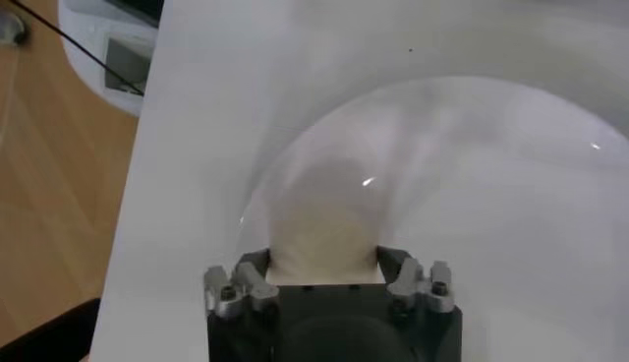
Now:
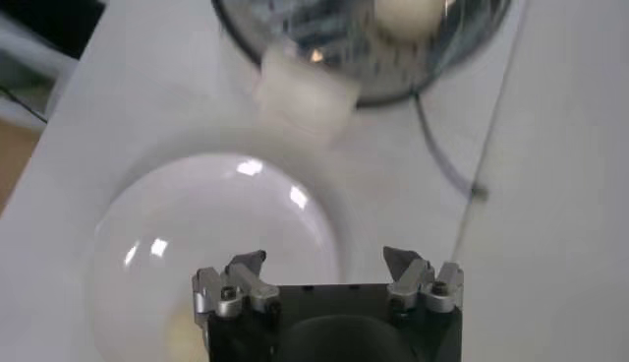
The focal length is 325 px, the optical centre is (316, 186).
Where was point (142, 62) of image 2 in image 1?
out of view
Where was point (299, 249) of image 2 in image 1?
[584, 242]
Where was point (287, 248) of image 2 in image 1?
[558, 242]
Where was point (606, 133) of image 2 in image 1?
out of view
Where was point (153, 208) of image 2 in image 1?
[315, 193]
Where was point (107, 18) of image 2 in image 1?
out of view
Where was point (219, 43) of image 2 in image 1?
out of view
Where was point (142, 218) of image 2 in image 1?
[300, 213]
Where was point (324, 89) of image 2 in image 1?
out of view
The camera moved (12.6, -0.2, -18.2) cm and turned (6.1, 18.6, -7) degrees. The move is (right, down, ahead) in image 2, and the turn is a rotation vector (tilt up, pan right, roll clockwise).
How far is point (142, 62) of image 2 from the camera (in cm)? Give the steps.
In image 1: out of view, so can't triangulate
Depth by eye ≈ 43.0 cm
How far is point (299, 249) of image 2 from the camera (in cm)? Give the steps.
In image 1: (584, 242)
Lens distortion: small
Corrected for the turn = (584, 242) rotated by (-6.1, -18.6, 7) degrees = (436, 287)
Parallax in x = 436 - 299 = 137 px
Pixels from centre = 436 - 316 = 120 px
Depth = (focal length · move right - pixels from centre · move ahead) / parallax = (325 · 12.6 - 120 · (-18.2)) / 137 = (4095 - (-2184)) / 137 = 6279 / 137 = 45.8 cm
